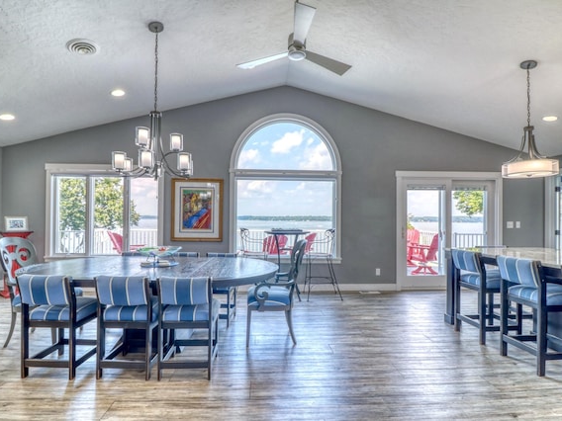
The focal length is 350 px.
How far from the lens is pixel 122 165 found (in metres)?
3.32

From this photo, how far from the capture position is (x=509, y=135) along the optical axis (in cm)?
545

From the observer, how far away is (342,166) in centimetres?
581

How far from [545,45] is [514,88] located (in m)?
0.97

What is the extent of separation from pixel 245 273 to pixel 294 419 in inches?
44.7

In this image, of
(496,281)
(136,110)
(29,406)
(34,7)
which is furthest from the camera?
(136,110)

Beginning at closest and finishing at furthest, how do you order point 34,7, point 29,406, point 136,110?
point 29,406
point 34,7
point 136,110

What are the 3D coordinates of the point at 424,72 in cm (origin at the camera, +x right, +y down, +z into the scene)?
(177, -170, 424)

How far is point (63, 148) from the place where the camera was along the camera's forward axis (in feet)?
18.7

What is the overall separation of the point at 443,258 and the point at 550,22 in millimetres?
3952

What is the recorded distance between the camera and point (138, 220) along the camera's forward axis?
19.0ft

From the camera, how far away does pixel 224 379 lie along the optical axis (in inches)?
103

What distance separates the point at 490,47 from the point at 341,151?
2.69 meters

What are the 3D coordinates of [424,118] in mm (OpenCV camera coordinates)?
(2369, -1521, 5668)

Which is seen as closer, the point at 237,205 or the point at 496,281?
the point at 496,281

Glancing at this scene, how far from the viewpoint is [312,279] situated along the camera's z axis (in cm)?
573

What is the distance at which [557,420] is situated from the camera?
2103 mm

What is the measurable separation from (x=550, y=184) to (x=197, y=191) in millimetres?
5955

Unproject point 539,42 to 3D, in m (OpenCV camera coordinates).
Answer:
(2.40, -1.56, 3.17)

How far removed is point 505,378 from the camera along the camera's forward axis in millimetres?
2639

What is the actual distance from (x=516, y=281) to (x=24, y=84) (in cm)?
541

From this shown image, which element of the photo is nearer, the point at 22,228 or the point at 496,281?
the point at 496,281
